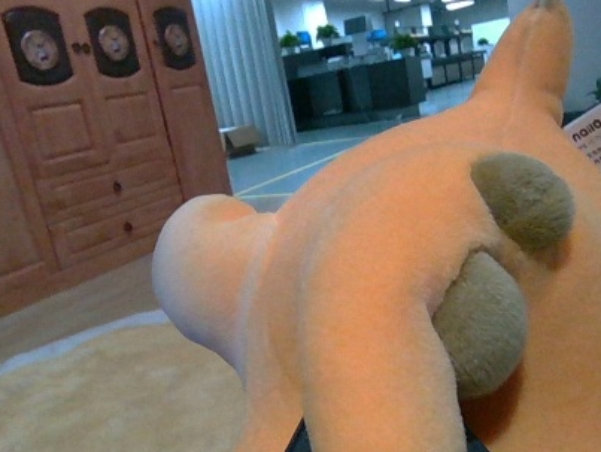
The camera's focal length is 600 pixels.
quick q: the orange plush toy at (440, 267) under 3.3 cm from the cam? nope
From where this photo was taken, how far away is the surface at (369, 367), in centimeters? 6.9 cm
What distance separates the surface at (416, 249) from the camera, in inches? 3.2 in
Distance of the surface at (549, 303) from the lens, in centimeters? 9.8 cm
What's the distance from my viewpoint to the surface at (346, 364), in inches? 2.8 in
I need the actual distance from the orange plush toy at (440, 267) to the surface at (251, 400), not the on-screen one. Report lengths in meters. 0.051 m
